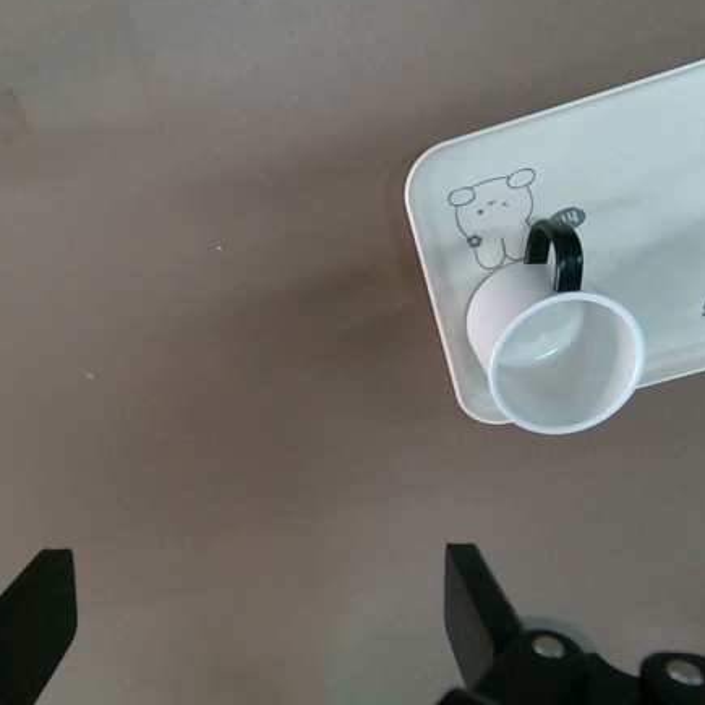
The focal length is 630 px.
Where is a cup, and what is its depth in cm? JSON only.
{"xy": [559, 349], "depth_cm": 46.6}
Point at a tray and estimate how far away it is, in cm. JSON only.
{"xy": [649, 162], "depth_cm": 41.3}
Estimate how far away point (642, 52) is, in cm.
38.9
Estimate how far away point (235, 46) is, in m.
0.39
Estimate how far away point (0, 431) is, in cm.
49.7
